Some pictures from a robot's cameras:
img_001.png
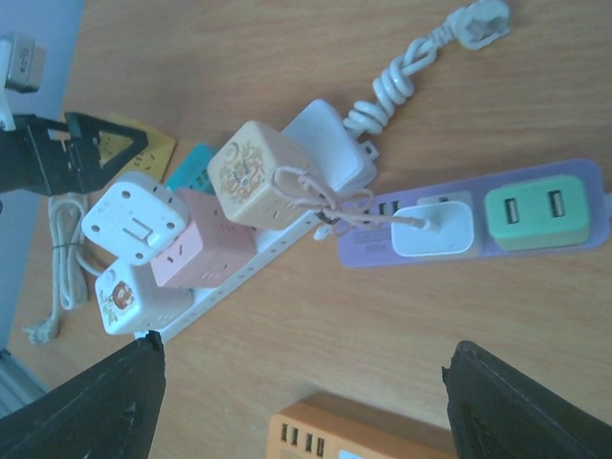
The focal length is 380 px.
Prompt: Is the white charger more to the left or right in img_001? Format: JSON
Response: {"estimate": "left"}

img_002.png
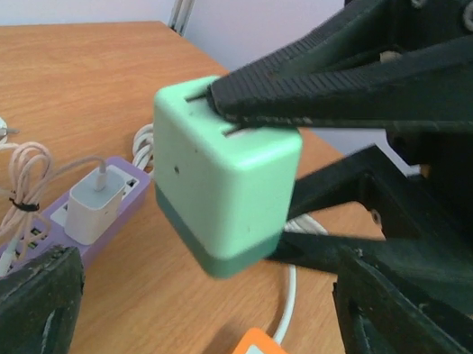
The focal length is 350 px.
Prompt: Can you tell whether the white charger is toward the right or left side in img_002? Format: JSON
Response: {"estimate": "left"}

